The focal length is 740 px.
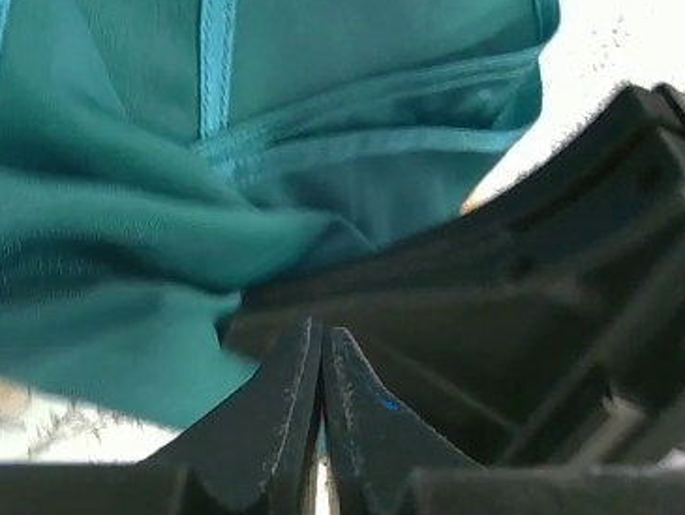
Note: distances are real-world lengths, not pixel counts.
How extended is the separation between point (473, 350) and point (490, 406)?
0.02 m

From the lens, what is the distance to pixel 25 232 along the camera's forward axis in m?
0.14

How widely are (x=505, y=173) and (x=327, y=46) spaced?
0.477 ft

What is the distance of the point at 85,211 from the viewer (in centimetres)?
14.9

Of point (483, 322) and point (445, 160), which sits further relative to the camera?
point (445, 160)

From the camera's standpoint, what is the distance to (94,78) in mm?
149

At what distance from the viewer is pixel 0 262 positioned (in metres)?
0.14

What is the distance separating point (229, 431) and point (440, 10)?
18.7 cm

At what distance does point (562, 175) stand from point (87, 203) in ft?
0.35

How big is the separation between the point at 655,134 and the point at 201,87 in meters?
0.10

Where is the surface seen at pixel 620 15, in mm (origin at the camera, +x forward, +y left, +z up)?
(366, -138, 120)

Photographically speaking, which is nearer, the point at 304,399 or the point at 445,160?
the point at 304,399

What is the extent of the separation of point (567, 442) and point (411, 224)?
11.7 centimetres

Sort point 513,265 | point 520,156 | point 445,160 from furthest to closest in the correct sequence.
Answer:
point 520,156 → point 445,160 → point 513,265

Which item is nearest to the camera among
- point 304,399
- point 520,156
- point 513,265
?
point 304,399

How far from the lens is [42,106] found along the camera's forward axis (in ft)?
0.46

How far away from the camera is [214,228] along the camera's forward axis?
175mm

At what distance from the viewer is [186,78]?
16.9 centimetres

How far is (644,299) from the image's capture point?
0.16 meters

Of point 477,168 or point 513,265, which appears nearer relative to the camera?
point 513,265

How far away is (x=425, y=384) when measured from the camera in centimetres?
18.7

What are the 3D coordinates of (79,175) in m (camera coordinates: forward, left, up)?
(0.154, 0.055, 0.017)

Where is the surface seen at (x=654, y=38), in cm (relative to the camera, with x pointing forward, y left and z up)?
(42.0, -17.8, 12.5)
